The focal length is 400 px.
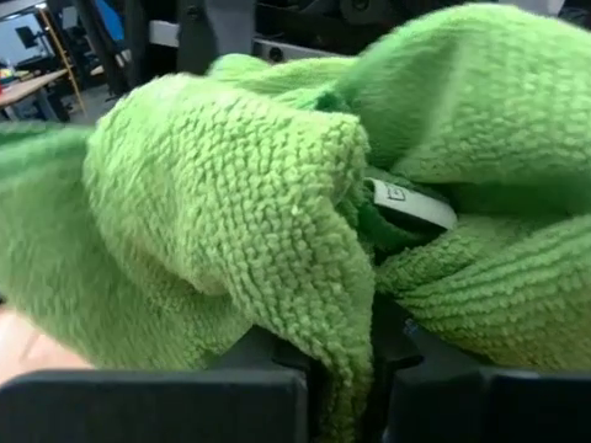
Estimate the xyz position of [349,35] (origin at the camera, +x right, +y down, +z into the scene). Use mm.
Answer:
(24, -85, 183)

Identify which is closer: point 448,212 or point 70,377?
point 70,377

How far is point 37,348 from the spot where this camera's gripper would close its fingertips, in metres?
0.546

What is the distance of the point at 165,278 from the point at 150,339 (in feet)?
0.068

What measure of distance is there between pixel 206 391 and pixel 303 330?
0.035 m

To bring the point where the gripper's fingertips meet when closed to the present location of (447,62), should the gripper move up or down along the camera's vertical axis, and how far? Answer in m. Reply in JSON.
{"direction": "up", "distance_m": 0.055}

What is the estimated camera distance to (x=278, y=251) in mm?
72

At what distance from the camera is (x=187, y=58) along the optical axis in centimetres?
16.1

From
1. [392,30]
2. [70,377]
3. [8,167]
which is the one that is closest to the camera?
[70,377]

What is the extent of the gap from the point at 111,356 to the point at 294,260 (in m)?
0.069

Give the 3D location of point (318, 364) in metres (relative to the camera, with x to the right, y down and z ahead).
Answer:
(0.004, 0.024, 0.066)

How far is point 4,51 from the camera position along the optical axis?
4.337 metres

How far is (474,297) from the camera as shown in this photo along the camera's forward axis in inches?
3.46

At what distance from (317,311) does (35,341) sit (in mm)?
592

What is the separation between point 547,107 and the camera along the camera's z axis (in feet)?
0.267

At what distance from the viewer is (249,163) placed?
0.249ft

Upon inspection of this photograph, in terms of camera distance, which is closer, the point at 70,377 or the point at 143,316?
the point at 70,377

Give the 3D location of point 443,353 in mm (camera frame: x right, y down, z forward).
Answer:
(23, 21, 63)

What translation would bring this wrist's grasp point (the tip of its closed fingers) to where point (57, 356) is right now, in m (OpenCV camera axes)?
(-0.305, 0.148, 0.375)

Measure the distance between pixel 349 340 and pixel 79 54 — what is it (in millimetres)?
5439

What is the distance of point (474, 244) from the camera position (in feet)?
0.304

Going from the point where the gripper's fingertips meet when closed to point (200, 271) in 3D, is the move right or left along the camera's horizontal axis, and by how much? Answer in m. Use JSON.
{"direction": "left", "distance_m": 0.027}

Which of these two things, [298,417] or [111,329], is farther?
[111,329]

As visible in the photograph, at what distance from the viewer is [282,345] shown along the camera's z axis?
66 millimetres

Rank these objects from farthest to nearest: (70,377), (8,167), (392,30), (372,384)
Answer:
(392,30), (8,167), (372,384), (70,377)

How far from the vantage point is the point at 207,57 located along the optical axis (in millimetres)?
158

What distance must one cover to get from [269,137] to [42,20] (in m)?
5.619
